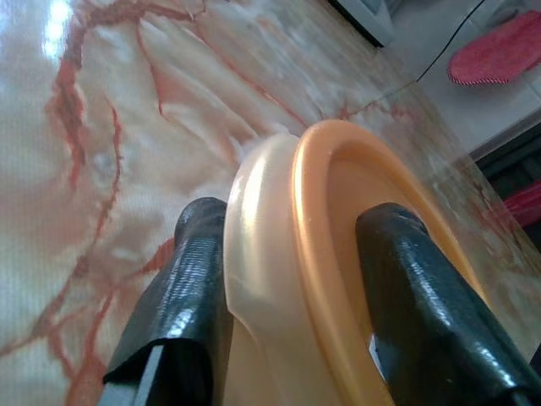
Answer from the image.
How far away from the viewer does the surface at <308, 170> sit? approx. 85mm
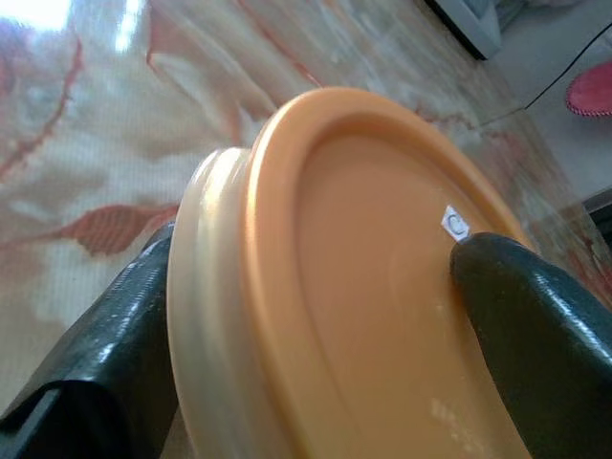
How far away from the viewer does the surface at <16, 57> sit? approx. 116mm
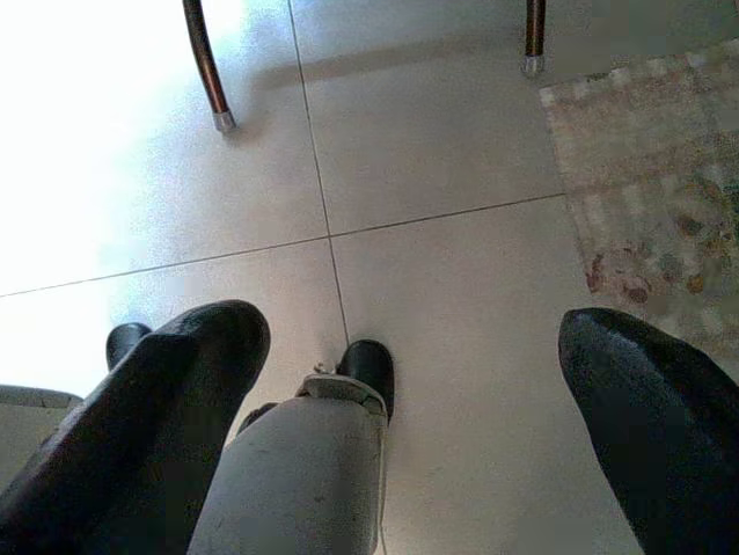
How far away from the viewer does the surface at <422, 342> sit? approx. 614mm
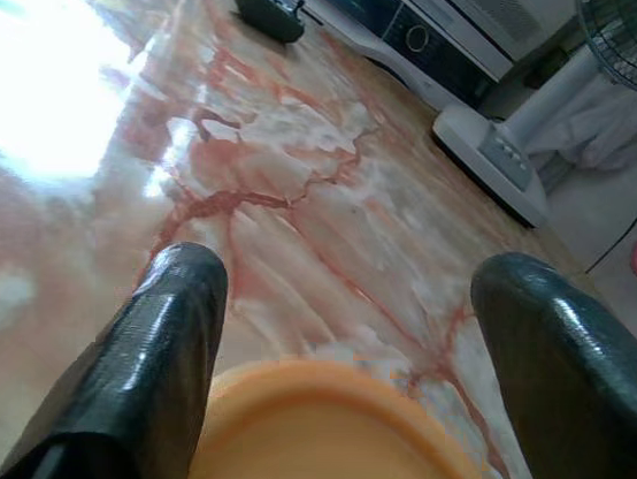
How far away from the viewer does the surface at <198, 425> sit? approx. 78mm
